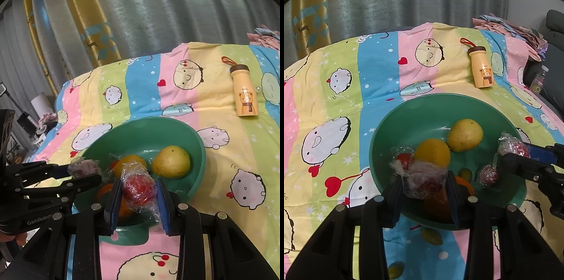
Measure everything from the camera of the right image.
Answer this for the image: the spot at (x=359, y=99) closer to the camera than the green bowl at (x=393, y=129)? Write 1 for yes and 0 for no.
0
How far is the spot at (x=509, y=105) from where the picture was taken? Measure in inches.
The depth is 12.8 in.
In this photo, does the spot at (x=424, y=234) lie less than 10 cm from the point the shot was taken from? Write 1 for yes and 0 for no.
0
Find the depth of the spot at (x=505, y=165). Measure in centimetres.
Roughly 10.2 cm.
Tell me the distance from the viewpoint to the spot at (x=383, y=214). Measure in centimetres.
It's 6.9 cm away.
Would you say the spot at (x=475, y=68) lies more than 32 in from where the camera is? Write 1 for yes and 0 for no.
0
